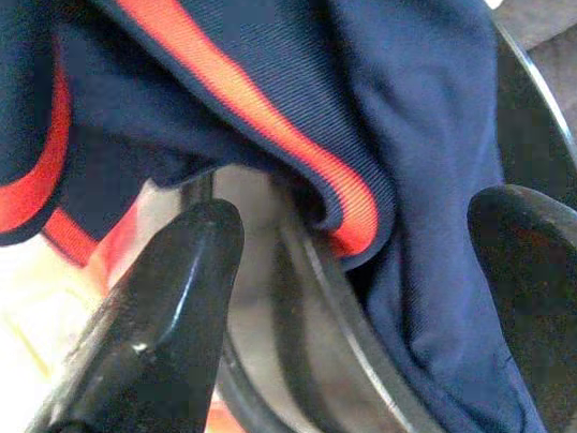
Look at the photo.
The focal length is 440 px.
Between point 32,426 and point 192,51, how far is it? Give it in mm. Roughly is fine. It comes to 71 millimetres.
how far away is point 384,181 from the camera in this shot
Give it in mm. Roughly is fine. Approximately 113 millimetres.
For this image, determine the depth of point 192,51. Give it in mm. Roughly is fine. Around 90 millimetres.
